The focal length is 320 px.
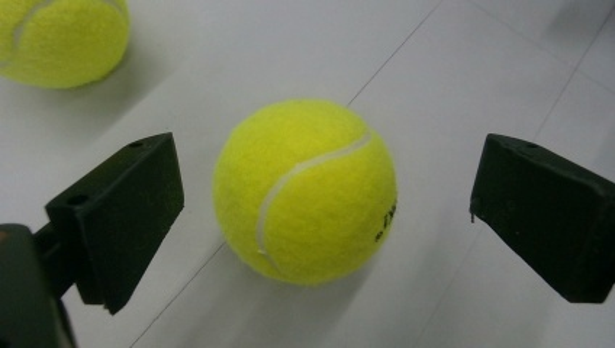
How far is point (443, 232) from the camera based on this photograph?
5.97 inches

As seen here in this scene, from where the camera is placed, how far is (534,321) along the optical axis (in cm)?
14.2

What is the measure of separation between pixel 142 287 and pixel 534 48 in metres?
0.258

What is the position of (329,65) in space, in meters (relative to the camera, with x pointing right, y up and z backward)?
(0.014, 0.060, -0.177)

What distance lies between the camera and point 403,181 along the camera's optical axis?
158mm

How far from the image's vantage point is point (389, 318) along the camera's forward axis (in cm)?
13.6

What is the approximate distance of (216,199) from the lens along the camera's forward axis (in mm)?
102

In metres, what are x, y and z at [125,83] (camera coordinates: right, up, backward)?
(-0.092, 0.046, -0.159)

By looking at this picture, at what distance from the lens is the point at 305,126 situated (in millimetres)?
93

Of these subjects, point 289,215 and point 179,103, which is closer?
point 289,215

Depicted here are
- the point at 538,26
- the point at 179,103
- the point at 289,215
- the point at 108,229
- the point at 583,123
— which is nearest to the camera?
the point at 108,229

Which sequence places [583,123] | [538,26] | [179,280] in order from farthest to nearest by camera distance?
1. [538,26]
2. [583,123]
3. [179,280]

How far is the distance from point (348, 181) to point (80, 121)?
137mm

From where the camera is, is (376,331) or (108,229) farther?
(376,331)

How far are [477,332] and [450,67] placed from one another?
0.143m

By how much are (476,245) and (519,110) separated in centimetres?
8.8

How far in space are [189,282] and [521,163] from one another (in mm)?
125

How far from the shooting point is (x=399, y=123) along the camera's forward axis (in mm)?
169

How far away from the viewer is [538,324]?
14.2 cm

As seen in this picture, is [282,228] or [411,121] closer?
[282,228]

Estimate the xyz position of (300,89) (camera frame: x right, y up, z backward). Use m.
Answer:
(-0.003, 0.045, -0.169)

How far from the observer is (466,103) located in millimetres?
178

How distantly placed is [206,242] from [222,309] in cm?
2.9
